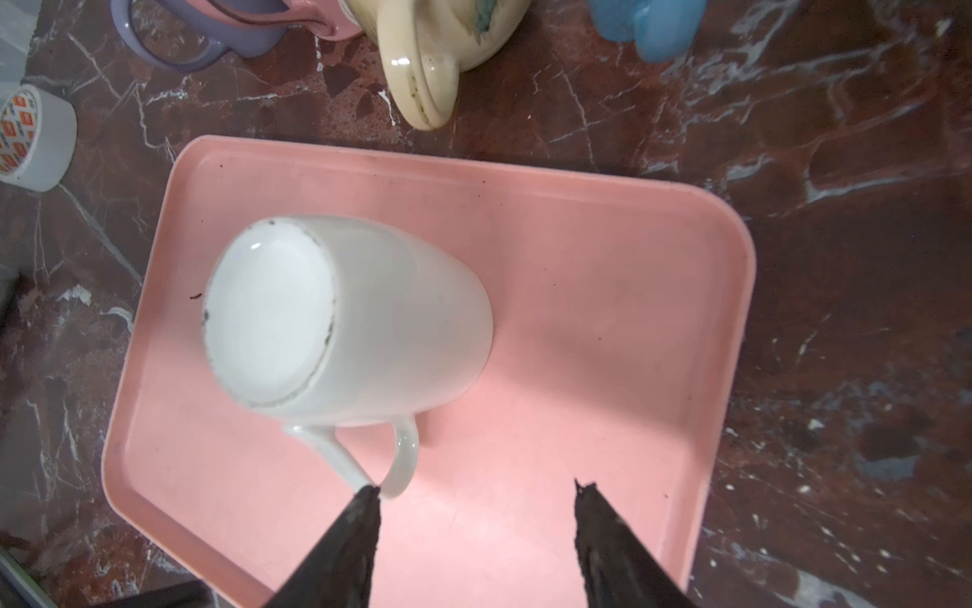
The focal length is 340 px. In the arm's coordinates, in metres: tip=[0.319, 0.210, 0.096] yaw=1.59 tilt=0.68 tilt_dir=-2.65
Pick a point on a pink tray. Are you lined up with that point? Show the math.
Pink tray: at (605, 315)
Where the gripper would land if lowered vertically: (527, 434)
Gap right in the picture ≈ 0.040 m
Gap up in the picture ≈ 0.054 m
Picture right, in the arm's axes = (cos(yaw), sin(yaw)) = (cos(1.59), sin(1.59)) = (-0.019, 1.000)
Picture up, in the arm's axes = (-sin(yaw), cos(yaw)) = (-1.000, -0.019)
Move = gap right × picture right + gap up × picture up = 0.040 × (-0.019, 1.000) + 0.054 × (-1.000, -0.019) = (-0.055, 0.039) m
New position = tip + move = (0.319, 0.210) + (-0.055, 0.039) = (0.264, 0.249) m
Length of the move = √((-0.055)² + 0.039²) = 0.067 m
Lined up (within 0.02 m)? 0.067 ≥ 0.02, so no
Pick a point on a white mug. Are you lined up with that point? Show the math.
White mug: at (357, 315)
Where the gripper would land if lowered vertically: (527, 434)
Gap right in the picture ≈ -0.028 m
Gap up in the picture ≈ 0.048 m
Picture right, in the arm's axes = (cos(yaw), sin(yaw)) = (cos(1.59), sin(1.59)) = (-0.019, 1.000)
Picture up, in the arm's axes = (-sin(yaw), cos(yaw)) = (-1.000, -0.019)
Move = gap right × picture right + gap up × picture up = -0.028 × (-0.019, 1.000) + 0.048 × (-1.000, -0.019) = (-0.047, -0.029) m
New position = tip + move = (0.319, 0.210) + (-0.047, -0.029) = (0.272, 0.181) m
Length of the move = √((-0.047)² + (-0.029)²) = 0.055 m
Lined up (within 0.02 m)? 0.055 ≥ 0.02, so no
